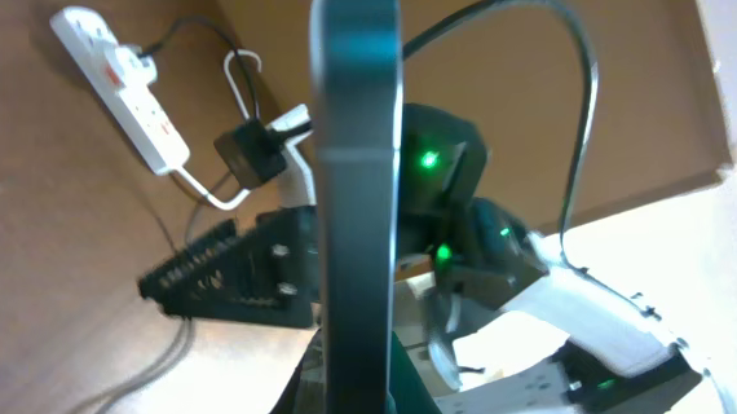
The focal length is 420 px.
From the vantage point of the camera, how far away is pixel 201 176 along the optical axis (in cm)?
60.0

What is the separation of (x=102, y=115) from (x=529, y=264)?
482 mm

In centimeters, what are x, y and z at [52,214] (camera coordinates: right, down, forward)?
(-29.4, 0.7, 38.0)

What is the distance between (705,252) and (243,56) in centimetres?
255.2

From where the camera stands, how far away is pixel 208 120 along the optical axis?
26.43 inches

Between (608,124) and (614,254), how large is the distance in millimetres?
1792

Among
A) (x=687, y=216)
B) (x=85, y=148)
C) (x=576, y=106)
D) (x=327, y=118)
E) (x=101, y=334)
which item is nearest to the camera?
(x=327, y=118)

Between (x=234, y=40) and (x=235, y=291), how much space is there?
79.5 cm

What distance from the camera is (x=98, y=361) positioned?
14.51 inches

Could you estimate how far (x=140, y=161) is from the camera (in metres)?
0.504

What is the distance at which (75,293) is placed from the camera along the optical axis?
0.373m

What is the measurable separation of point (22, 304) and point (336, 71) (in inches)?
15.94

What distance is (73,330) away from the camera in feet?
1.176

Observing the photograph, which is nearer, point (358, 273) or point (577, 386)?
point (358, 273)

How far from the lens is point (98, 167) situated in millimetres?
446

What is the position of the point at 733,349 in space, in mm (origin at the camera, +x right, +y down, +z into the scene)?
(2092, 819, 2431)

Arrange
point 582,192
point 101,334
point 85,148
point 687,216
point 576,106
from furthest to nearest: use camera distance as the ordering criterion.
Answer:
point 687,216, point 582,192, point 576,106, point 85,148, point 101,334

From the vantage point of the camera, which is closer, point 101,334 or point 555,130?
point 101,334

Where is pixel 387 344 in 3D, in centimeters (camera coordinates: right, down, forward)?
(0.3, 2.1, 6.3)

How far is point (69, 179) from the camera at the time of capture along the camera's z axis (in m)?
0.408

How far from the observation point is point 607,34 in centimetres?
76.0

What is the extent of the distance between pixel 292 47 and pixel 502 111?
0.456 meters

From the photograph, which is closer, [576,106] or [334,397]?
[334,397]
